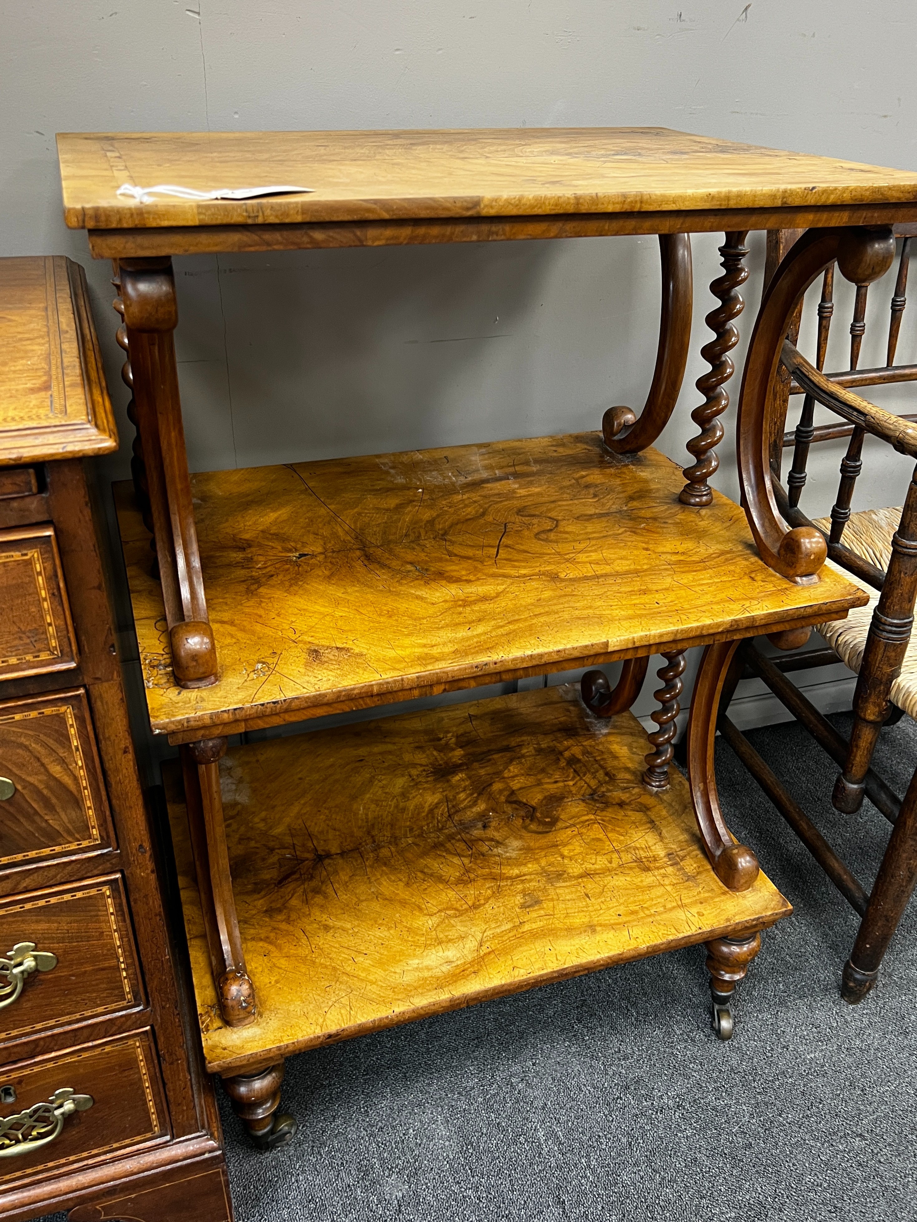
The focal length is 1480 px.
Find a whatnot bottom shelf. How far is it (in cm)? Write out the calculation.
Pixel: (448, 868)
Edge pixels: (183, 907), (765, 878)
Apparent span = √((765 − 183)² + (907 − 878)²) = 583 px
True span ≈ 53.8 cm
Depth = focal length × true span / apparent span = 1480 × 53.8 / 583 = 136.6 cm
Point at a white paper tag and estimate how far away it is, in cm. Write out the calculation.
Pixel: (208, 194)
Edge pixels: (118, 192), (311, 190)
Apparent span = √((311 − 118)² + (192 − 190)²) = 193 px
True span ≈ 12.5 cm
Depth = focal length × true span / apparent span = 1480 × 12.5 / 193 = 95.9 cm
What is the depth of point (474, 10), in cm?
128.5
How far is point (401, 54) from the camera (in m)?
1.28
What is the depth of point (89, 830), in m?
1.05
